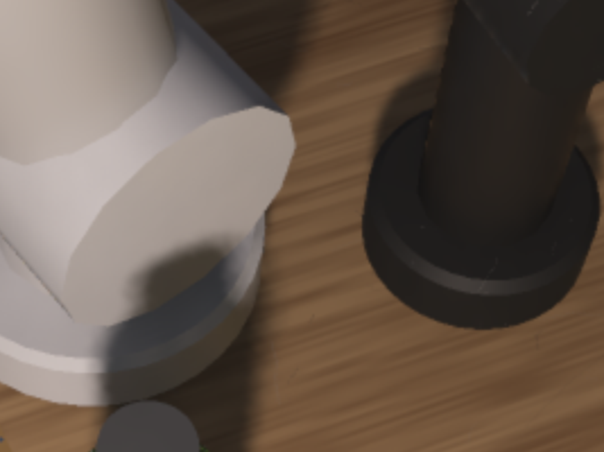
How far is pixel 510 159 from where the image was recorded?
64.7 centimetres

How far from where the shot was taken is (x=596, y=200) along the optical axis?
71.3cm

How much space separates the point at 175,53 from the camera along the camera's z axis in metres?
0.593

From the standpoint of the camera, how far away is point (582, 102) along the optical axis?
2.088 feet

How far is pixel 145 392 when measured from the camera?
683 mm

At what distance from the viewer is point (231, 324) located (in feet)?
2.261
